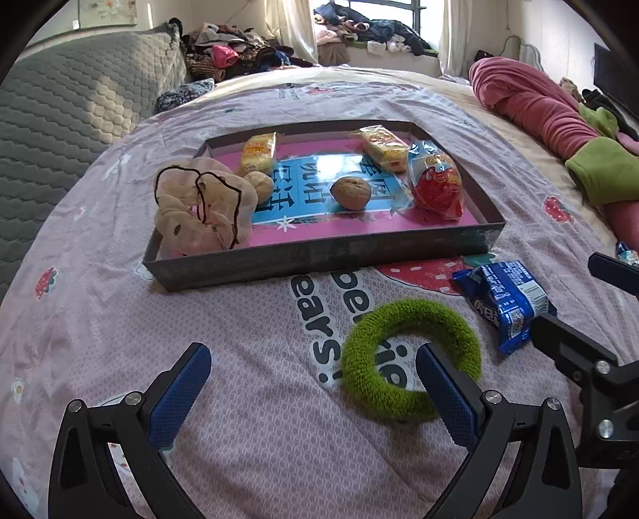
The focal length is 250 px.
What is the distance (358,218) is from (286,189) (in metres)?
0.08

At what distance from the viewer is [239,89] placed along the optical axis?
735 millimetres

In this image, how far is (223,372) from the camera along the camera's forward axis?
0.441 feet

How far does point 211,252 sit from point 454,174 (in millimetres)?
204

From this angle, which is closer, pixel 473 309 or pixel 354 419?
pixel 354 419

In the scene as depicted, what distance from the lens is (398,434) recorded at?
0.10 metres

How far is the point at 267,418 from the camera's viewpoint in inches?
4.57

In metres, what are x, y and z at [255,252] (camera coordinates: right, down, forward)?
(-0.040, -0.014, 0.161)

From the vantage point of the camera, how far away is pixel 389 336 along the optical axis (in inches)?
5.64

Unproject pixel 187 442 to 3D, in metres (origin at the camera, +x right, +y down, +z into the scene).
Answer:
(-0.075, 0.098, 0.104)

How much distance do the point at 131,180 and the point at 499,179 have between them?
55.3cm

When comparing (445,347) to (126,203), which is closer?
(445,347)

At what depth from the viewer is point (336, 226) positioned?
20.6cm

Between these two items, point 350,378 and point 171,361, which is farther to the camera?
point 171,361

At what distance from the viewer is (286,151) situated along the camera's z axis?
0.30m

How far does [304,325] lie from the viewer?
15.6 cm

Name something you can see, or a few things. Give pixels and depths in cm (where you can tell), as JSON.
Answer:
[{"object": "shallow dark box", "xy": [320, 256], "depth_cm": 17.1}, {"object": "grey quilted headboard", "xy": [60, 120]}, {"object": "red snack bag", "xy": [437, 186], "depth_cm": 17.9}, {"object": "blue snack packet", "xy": [503, 300], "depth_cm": 12.6}, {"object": "green fuzzy ring", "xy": [407, 359]}, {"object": "beige scrunchie", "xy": [200, 212], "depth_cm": 19.2}]

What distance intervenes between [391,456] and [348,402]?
0.04 metres
